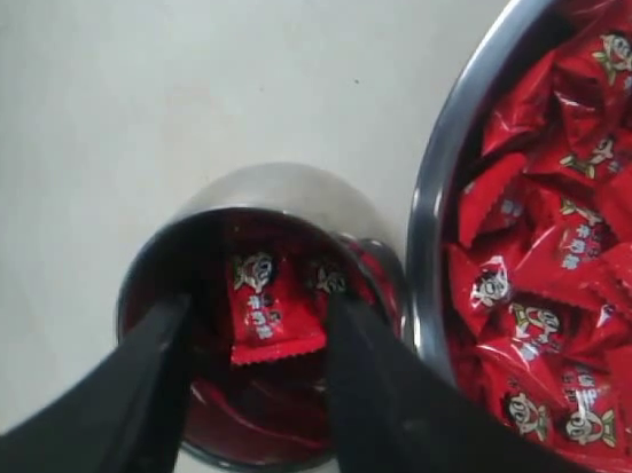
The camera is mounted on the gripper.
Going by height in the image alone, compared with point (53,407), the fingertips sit higher.
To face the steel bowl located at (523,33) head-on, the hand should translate 7.0 cm to the right and 5.6 cm up.
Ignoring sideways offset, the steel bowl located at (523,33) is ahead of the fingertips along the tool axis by 5.2 cm.
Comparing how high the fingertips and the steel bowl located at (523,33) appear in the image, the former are lower.
